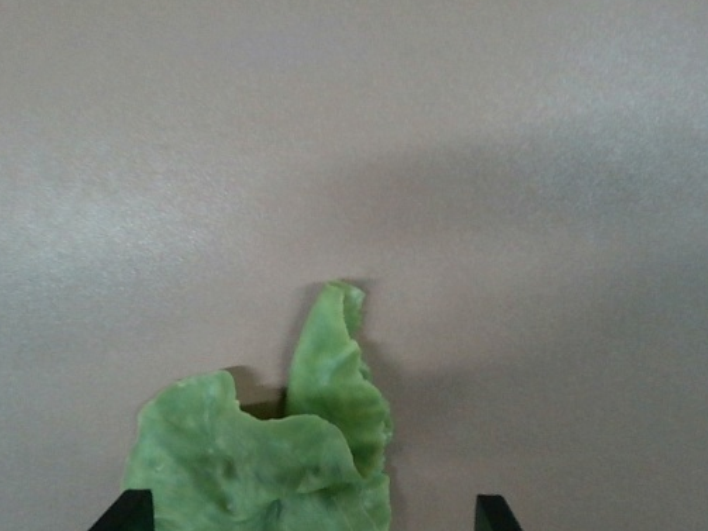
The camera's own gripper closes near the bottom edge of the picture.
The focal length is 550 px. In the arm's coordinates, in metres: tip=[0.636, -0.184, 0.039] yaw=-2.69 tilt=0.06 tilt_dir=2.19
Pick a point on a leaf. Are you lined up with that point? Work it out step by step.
Leaf: pixel (266, 521)
Going straight down, the gripper lands at: (318, 485)
Gap right in the picture ~ -0.021 m
Gap up in the picture ~ -0.023 m
Picture right, in the arm's axes = (cos(yaw), sin(yaw)) = (cos(-2.69), sin(-2.69)) = (-0.900, -0.436)
Picture up, in the arm's axes = (-sin(yaw), cos(yaw)) = (0.436, -0.900)
Move = gap right * picture right + gap up * picture up = -0.021 * (-0.900, -0.436) + (-0.023) * (0.436, -0.900) = (0.009, 0.030) m
Goal = tip + move = (0.636, -0.184) + (0.009, 0.030) = (0.645, -0.154) m
Length of the move = sqrt(0.009**2 + 0.030**2) = 0.031 m
Lined up (within 0.02 m)? 0.031 >= 0.02, so no
